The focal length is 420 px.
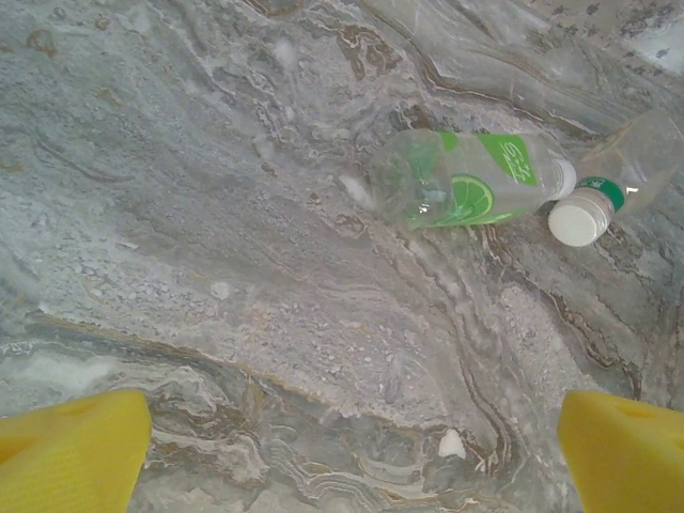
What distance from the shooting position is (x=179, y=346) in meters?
0.22

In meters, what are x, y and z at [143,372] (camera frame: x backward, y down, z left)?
(-0.213, 0.059, 0.104)

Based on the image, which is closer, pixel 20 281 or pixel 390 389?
pixel 20 281

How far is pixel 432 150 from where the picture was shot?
0.25 metres

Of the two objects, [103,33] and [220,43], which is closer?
[103,33]

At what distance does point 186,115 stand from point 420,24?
218 millimetres

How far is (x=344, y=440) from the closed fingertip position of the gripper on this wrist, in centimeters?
17.0

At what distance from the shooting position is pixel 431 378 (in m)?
0.28

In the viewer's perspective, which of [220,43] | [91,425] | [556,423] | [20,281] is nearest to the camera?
[91,425]

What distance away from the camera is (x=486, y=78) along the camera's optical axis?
0.37 metres

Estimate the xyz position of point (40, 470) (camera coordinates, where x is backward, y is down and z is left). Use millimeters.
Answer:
(-63, 33, 47)

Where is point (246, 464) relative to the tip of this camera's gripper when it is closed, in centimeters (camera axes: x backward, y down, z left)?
(-12.9, 7.6, 5.5)

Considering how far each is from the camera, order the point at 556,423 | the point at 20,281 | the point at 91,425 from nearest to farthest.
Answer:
1. the point at 91,425
2. the point at 20,281
3. the point at 556,423

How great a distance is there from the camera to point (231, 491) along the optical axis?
21.7 centimetres

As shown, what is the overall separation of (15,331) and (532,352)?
32.6 cm

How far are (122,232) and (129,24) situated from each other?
5.15 inches

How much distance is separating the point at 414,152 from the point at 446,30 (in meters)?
0.18

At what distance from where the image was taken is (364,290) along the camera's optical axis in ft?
0.90

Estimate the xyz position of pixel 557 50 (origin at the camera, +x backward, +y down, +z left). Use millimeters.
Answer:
(-425, -211, -215)

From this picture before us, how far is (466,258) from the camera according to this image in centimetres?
31.5

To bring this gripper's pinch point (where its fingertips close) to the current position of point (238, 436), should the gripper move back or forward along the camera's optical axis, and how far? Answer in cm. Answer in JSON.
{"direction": "forward", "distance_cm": 13.1}

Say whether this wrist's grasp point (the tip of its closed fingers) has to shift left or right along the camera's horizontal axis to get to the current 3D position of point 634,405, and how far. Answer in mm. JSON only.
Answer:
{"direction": "right", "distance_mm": 55}

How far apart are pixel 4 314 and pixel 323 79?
0.770 ft

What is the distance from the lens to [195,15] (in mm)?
269

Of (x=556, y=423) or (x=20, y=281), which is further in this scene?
(x=556, y=423)

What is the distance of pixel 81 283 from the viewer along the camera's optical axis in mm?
211

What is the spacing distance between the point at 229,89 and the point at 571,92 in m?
0.34
